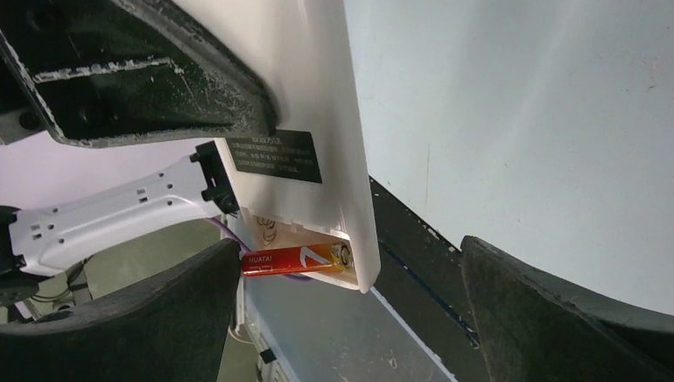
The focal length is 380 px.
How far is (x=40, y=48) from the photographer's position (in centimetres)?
11.8

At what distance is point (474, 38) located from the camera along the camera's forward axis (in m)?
0.295

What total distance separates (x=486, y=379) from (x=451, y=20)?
1.048ft

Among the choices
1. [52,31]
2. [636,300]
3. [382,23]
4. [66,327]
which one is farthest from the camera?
[382,23]

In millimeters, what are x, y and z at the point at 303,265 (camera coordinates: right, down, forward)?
(-12, 28, 141)

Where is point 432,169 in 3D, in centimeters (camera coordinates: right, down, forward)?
(9.1, -2.0, 35.4)

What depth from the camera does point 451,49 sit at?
31.5cm

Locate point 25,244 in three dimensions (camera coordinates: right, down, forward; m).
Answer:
(-0.309, 0.053, 0.382)

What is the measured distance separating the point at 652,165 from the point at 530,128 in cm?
7.9

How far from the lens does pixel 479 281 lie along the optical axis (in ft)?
0.409

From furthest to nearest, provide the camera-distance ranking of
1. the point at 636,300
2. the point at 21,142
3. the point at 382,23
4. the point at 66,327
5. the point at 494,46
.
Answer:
the point at 21,142, the point at 382,23, the point at 494,46, the point at 636,300, the point at 66,327

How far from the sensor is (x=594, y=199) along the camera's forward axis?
242mm

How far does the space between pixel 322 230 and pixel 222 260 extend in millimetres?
35

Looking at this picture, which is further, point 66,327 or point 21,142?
point 21,142

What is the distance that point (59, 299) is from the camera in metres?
0.767

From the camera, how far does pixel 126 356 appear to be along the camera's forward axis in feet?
0.243

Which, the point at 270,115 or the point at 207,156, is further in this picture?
the point at 207,156

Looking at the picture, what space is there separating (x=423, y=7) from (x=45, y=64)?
29.6cm

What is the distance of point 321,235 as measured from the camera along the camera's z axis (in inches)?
5.50

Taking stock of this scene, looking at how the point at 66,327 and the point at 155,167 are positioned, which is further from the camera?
the point at 155,167

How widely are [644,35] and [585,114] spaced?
5.1cm

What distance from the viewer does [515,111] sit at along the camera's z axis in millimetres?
278

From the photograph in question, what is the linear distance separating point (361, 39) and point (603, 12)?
0.766ft
